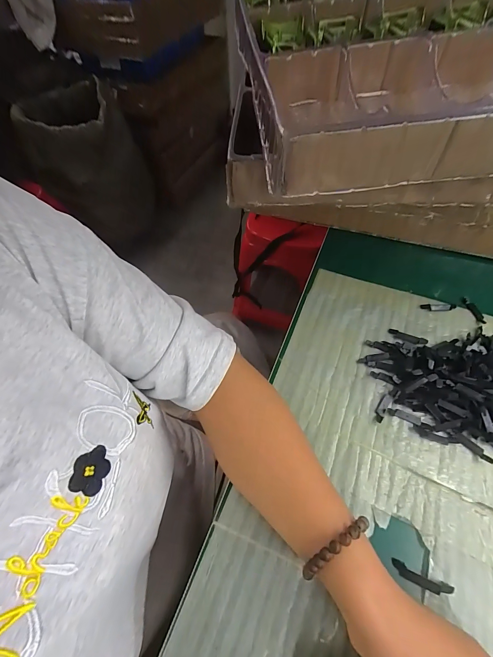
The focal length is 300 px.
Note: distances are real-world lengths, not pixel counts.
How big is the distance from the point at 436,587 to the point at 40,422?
12.04 inches

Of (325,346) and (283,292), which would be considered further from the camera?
(283,292)

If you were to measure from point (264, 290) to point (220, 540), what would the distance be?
3.495 ft

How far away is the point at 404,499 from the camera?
0.877 ft

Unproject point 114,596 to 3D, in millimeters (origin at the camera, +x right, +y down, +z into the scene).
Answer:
(-99, 201, 223)

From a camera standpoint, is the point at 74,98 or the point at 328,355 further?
the point at 74,98

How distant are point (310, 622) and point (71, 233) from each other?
0.34 metres

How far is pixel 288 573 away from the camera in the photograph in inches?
9.73

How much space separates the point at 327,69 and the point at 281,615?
1.622 feet

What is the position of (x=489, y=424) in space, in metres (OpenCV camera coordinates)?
(0.226, 0.090, 0.278)

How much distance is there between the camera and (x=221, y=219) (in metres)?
1.57

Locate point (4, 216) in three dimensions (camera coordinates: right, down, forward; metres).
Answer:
(-0.143, -0.066, 0.177)

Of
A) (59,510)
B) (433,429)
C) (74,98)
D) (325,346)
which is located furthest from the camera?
(74,98)

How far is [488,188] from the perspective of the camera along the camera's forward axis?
11.31 inches

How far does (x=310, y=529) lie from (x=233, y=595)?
0.10 metres

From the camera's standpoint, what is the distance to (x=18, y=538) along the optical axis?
6.36 inches

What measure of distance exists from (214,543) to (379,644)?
0.445 feet

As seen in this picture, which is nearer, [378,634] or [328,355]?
[378,634]

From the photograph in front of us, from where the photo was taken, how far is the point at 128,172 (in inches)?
58.20

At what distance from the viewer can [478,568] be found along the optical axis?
0.24 meters

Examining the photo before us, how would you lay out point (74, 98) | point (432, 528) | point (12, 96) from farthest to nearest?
point (12, 96), point (74, 98), point (432, 528)

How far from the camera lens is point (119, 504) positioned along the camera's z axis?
0.20 meters

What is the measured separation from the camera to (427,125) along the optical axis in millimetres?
214
